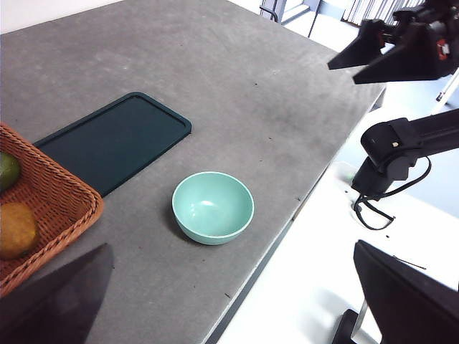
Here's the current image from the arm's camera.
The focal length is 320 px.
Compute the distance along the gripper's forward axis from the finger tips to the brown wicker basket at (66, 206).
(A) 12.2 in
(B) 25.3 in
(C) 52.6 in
A

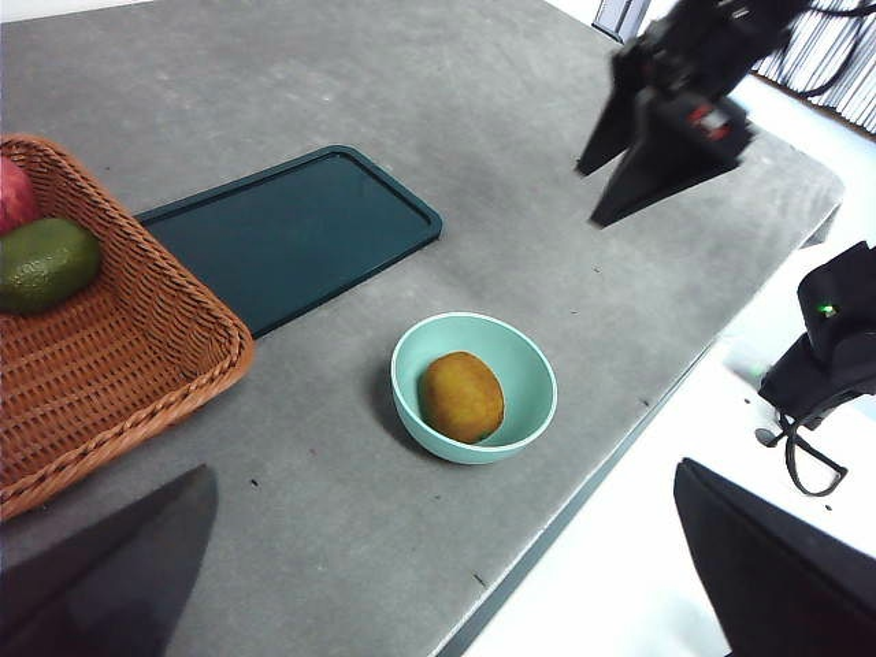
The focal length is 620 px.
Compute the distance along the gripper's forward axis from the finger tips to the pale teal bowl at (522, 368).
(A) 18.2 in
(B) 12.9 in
B

